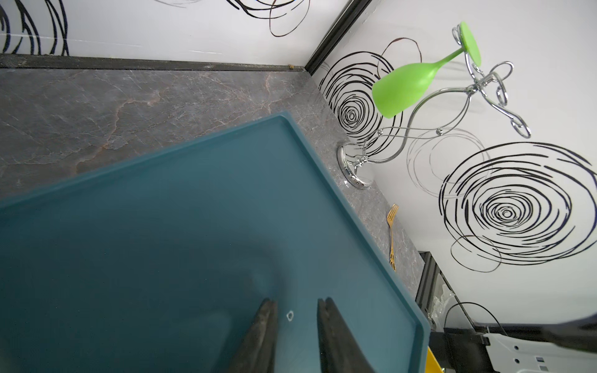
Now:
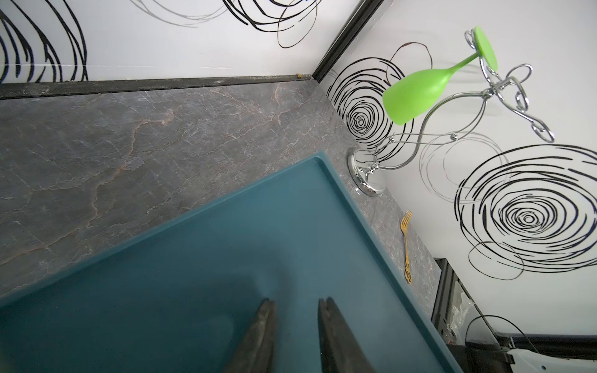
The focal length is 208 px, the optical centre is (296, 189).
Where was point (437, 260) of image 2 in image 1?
[421, 253]
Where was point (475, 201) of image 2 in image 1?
[458, 196]
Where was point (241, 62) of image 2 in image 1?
[232, 48]
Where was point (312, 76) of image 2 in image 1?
[304, 68]
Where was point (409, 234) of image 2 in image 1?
[395, 227]
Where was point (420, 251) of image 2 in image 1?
[405, 244]
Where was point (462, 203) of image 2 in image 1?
[446, 198]
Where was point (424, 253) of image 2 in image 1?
[409, 246]
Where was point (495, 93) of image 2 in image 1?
[479, 89]
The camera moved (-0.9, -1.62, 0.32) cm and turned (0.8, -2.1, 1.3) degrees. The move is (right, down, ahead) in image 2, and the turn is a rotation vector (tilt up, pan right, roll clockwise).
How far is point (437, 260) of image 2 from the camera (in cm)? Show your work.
In image 1: (421, 253)
Lens distortion: small
Corrected for the turn = (421, 253) rotated by (-0.8, 2.1, -1.3) degrees = (434, 255)
Shift in y = 255 - 260 = -5 px, too small to triangulate
Estimated depth ≈ 71.3 cm
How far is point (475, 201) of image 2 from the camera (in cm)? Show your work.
In image 1: (458, 196)
Lens distortion: small
Corrected for the turn = (458, 196) rotated by (-0.8, 2.1, -1.3) degrees = (471, 195)
Shift in y = 195 - 201 = -6 px, too small to triangulate
Estimated depth ≈ 59.7 cm
